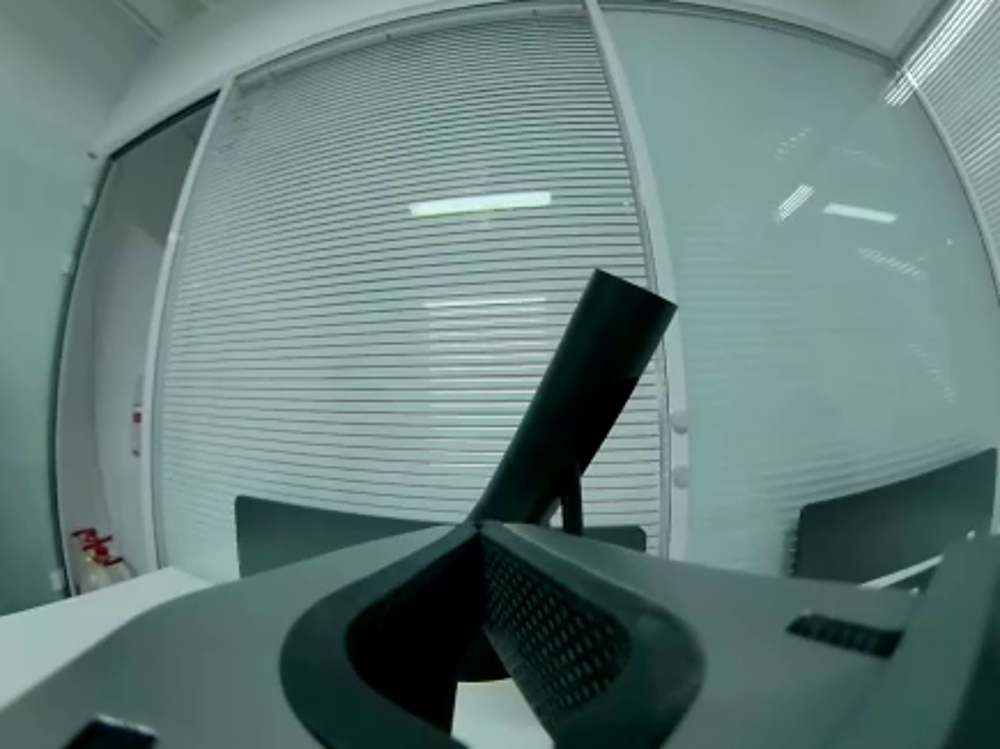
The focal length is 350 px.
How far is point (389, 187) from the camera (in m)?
0.723
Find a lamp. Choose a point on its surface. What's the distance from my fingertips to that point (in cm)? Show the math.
Where the fingertips would meet: pixel (494, 515), depth: about 11.0 cm
Lamp: pixel (585, 391), depth: about 16.0 cm
Forward = object depth - fingertip depth = 16.0 - 11.0 = 5.0 cm
Right of the fingertips: about 4.6 cm
Down from the fingertips: about -3.7 cm
Straight-line distance = sqrt(forward^2 + right^2 + down^2) = sqrt(5.0^2 + 4.6^2 + (-3.7)^2) = 7.7 cm
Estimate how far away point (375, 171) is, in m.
0.737
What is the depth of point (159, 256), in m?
1.003
